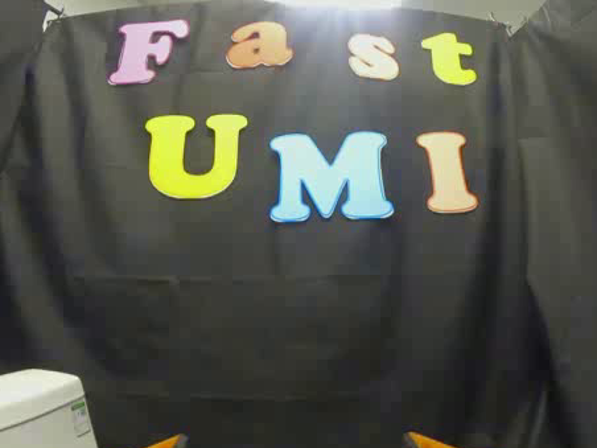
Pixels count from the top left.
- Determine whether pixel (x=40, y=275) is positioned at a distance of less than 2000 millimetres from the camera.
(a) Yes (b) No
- a
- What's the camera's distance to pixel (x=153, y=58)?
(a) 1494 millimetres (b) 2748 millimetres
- a
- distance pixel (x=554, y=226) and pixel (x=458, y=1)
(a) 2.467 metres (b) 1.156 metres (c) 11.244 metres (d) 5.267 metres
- a
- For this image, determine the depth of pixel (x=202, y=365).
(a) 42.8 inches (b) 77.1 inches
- a
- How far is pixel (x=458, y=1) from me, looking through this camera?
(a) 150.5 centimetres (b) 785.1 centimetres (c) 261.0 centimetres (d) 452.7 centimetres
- c
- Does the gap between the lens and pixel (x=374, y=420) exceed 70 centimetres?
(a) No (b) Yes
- b
